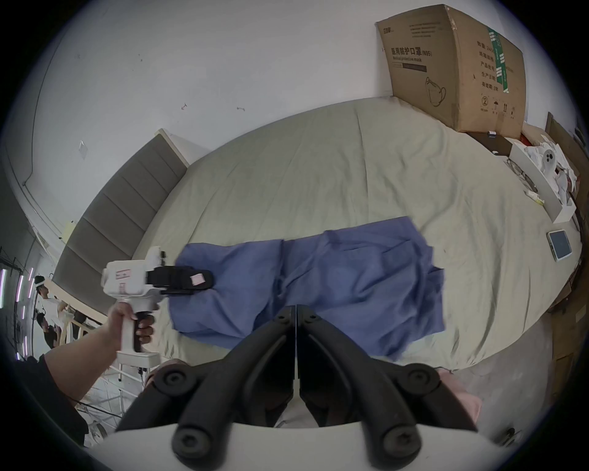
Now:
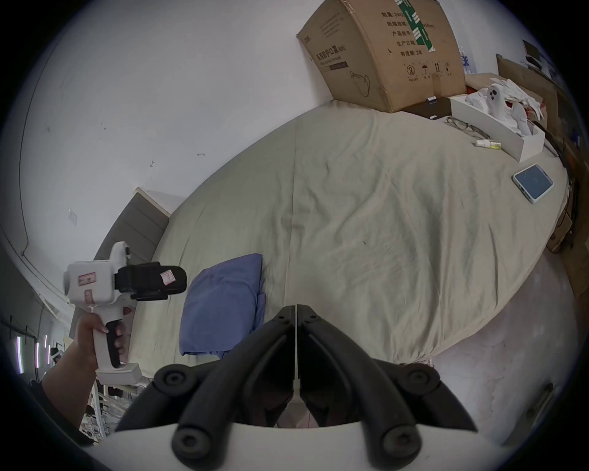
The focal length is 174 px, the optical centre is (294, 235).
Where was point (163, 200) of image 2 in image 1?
[185, 148]
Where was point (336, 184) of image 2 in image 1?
[415, 183]
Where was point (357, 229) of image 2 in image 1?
[439, 236]
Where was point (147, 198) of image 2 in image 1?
[168, 142]
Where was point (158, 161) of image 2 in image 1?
[191, 105]
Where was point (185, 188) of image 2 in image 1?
[213, 140]
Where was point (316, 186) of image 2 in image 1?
[392, 177]
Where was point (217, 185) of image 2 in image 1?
[255, 144]
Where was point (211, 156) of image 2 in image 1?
[251, 113]
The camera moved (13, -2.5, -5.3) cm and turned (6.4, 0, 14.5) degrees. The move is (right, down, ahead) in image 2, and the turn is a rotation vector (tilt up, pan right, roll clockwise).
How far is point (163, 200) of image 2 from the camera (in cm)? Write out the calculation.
Same point in image 1: (185, 148)
Lens distortion: too large to triangulate
Depth: about 113.3 cm
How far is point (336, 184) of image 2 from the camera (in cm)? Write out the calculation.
Same point in image 1: (415, 183)
Lens distortion: too large to triangulate
Depth: about 36.6 cm
